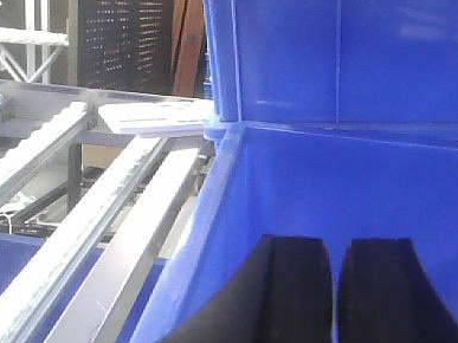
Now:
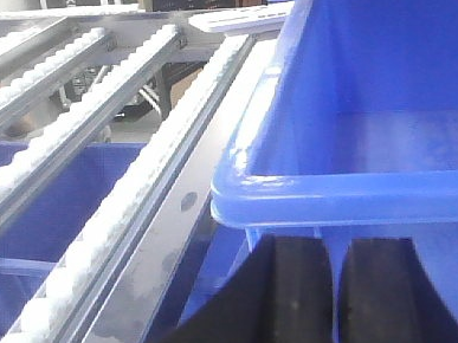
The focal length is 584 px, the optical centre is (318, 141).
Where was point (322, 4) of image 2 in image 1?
[242, 161]
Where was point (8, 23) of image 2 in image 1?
out of view
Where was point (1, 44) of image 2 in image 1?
out of view
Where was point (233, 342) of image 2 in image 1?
on the gripper
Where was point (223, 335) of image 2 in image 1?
on the gripper
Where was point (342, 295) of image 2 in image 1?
on the gripper
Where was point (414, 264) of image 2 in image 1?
on the gripper
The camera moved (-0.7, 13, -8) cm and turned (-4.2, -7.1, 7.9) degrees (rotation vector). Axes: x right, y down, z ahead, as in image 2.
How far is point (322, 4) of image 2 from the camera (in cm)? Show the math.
In image 1: (242, 161)
Lens distortion: small
Corrected for the turn = (242, 161) rotated by (4.2, 7.1, -7.9) degrees = (315, 123)
Parallax in y = 123 - 4 = 119 px
Pixels from centre = 123 - 141 = -18 px
Depth = (focal length * move down - pixels from centre * move ahead) / parallax = (584 * 13 - (-18) * (-8)) / 119 = (7592 - 144) / 119 = 7448 / 119 = 62.6 cm
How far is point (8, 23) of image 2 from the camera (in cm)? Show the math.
In image 1: out of view, so can't triangulate
Depth: about 116.7 cm
